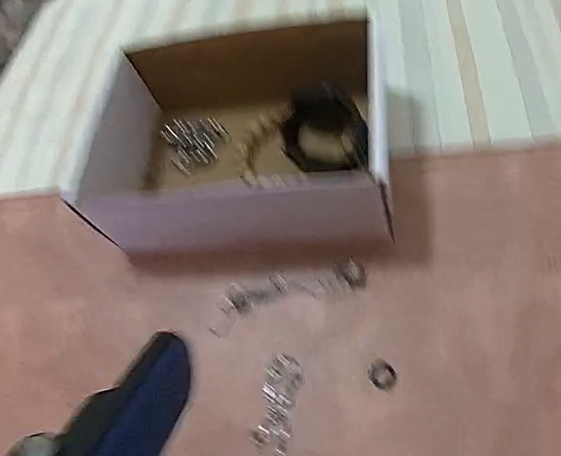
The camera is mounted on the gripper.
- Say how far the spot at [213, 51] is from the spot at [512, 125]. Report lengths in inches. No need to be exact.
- 8 inches
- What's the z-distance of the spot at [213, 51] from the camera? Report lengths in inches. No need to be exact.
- 13 inches
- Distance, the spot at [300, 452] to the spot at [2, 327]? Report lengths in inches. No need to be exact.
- 9 inches
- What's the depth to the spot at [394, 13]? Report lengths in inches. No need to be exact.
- 15 inches
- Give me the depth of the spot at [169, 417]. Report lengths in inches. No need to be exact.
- 4 inches
